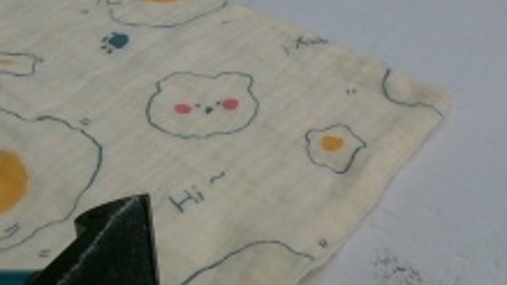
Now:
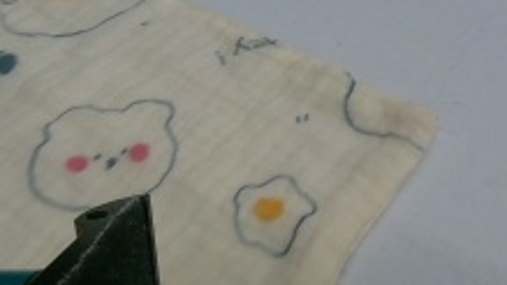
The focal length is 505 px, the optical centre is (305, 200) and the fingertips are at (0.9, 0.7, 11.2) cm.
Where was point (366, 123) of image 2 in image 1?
[399, 97]
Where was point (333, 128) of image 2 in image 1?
[374, 98]
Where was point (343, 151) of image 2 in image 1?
[383, 113]
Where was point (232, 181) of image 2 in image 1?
[302, 126]
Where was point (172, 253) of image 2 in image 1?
[262, 166]
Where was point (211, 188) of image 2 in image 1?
[287, 129]
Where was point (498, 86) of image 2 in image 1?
[495, 81]
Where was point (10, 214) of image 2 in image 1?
[135, 137]
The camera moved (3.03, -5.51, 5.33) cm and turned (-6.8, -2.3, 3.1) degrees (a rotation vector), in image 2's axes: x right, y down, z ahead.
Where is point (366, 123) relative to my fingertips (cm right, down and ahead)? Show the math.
Same point in image 1: (399, 97)
Lens distortion: small
With the camera's turn undone = (399, 97) rotated by (6.8, 2.3, -3.1) degrees = (416, 26)
Parallax in y = 26 - 123 = -97 px
Pixels from centre = 26 - 200 = -174 px
Depth = (focal length * move down - pixels from centre * move ahead) / parallax = (505 * (-5.51) - (-174) * 5.33) / (-97) = (-2782.55 - (-927.42)) / (-97) = -1855.13 / (-97) = 19.1 cm
Right of the camera = (x - centre x) * depth / focal length = (366 - 305) * 19.1 / 505 = 2.3 cm
Down from the camera = (y - centre y) * depth / focal length = (123 - 200) * 19.1 / 505 = -2.9 cm
From the fingertips = (right, down, depth) - fingertips = (2.3, -2.9, 19.1) - (0.9, 0.7, 11.2) = (1.4, -3.6, 7.9) cm
Between the fingers? no
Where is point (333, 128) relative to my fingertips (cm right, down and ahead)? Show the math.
Same point in image 1: (374, 98)
Lens distortion: small
With the camera's turn undone = (374, 98) rotated by (6.8, 2.3, -3.1) degrees = (390, 29)
Parallax in y = 29 - 128 = -99 px
Pixels from centre = 29 - 200 = -171 px
Depth = (focal length * move down - pixels from centre * move ahead) / parallax = (505 * (-5.51) - (-171) * 5.33) / (-99) = (-2782.55 - (-911.43)) / (-99) = -1871.12 / (-99) = 18.9 cm
Right of the camera = (x - centre x) * depth / focal length = (333 - 305) * 18.9 / 505 = 1.0 cm
Down from the camera = (y - centre y) * depth / focal length = (128 - 200) * 18.9 / 505 = -2.7 cm
From the fingertips = (right, down, depth) - fingertips = (1.0, -2.7, 18.9) - (0.9, 0.7, 11.2) = (0.1, -3.4, 7.7) cm
Between the fingers? no
